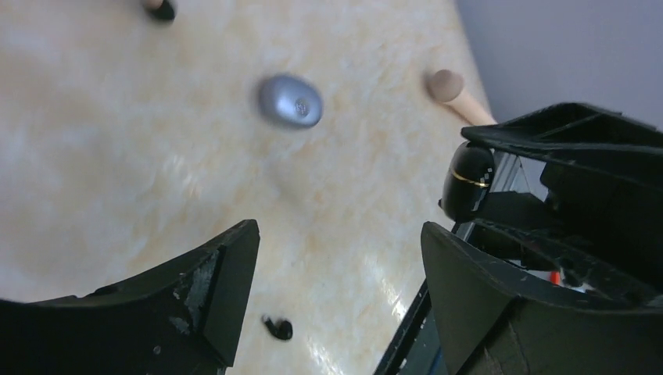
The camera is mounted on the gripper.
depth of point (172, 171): 25cm
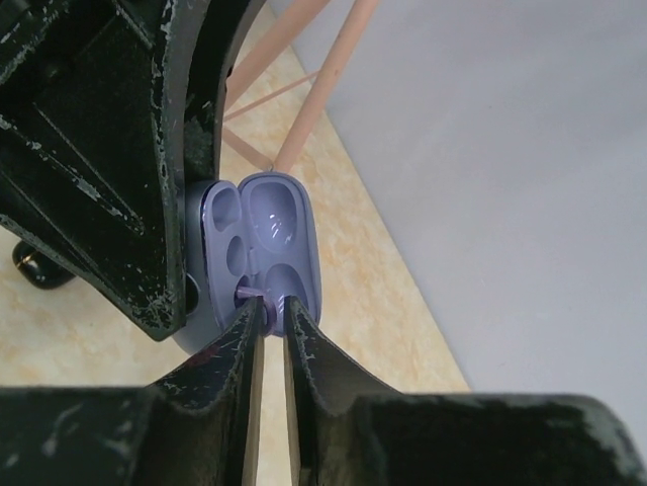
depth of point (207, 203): 12cm
